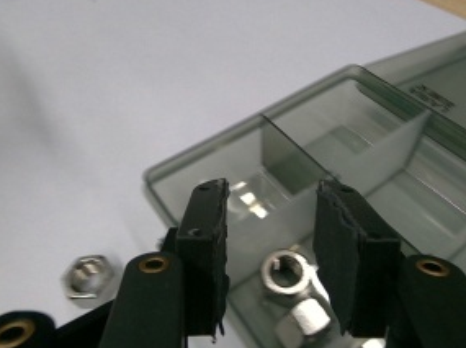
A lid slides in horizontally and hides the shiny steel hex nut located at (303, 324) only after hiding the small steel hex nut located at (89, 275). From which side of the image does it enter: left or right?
left
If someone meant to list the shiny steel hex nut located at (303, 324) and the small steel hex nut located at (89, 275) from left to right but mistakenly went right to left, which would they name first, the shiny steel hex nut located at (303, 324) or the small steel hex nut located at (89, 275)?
the shiny steel hex nut
